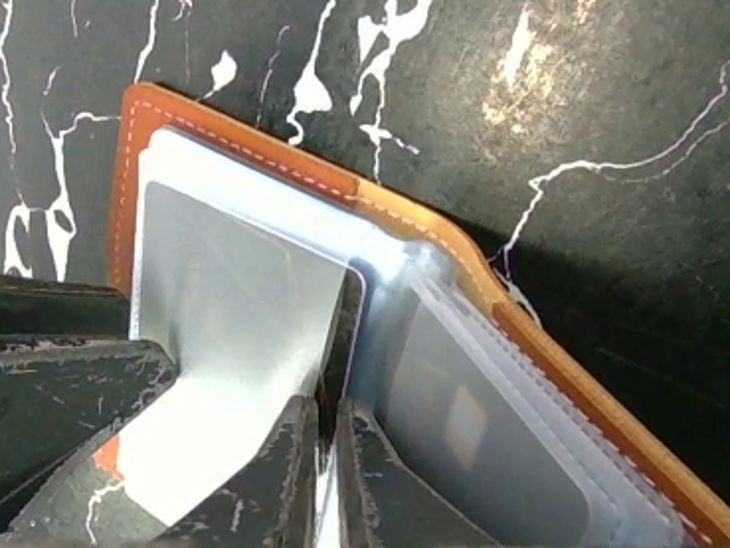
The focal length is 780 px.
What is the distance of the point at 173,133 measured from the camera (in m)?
0.153

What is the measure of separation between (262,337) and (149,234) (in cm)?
3.5

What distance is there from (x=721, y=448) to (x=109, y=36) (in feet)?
0.466

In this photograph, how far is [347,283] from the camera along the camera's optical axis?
0.445ft

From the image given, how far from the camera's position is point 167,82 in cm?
16.1

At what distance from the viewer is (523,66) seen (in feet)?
0.401

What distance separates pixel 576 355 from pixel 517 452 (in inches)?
1.19

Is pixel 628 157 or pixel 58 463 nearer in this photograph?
pixel 628 157

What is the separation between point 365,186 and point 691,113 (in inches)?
2.17

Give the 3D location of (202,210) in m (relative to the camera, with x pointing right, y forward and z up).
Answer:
(-0.032, 0.152, 0.012)

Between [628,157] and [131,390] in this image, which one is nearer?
[628,157]

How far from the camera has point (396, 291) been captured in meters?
0.129

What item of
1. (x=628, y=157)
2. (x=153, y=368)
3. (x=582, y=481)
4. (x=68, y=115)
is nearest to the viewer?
(x=582, y=481)

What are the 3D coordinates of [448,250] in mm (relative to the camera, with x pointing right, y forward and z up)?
(14, 131, 4)

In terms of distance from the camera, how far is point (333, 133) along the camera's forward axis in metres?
0.143

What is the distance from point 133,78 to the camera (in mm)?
165

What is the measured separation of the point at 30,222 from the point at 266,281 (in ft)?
0.280

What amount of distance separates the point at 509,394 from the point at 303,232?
2.00 inches

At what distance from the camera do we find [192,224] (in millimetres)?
155

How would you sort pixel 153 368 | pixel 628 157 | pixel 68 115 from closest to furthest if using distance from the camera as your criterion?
pixel 628 157
pixel 153 368
pixel 68 115

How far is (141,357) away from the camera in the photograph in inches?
6.11

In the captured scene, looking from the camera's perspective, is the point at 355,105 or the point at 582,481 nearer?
the point at 582,481

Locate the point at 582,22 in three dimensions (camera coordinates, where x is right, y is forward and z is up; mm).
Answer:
(32, 116, 37)
